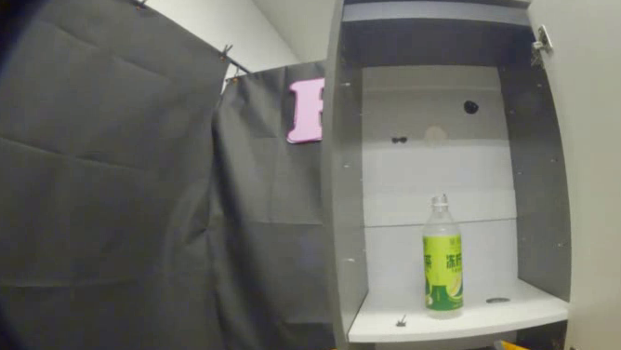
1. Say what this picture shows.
The picture shows a bottle with a green and yellow label standing in an open cabinet next to dark curtains.
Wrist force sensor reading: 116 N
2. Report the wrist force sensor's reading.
116 N
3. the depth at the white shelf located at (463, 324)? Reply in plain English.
Measured from the camera, the white shelf located at (463, 324) is 34 cm away.
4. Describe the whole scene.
An open grey cabinet with a pale interior holds a clear plastic bottle with a green and yellow label. To the left, dark fabric curtains hang, with a pink letter-shaped decoration near the cabinet. The cabinet's door is swung open on the right.
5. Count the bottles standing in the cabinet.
There is one bottle.
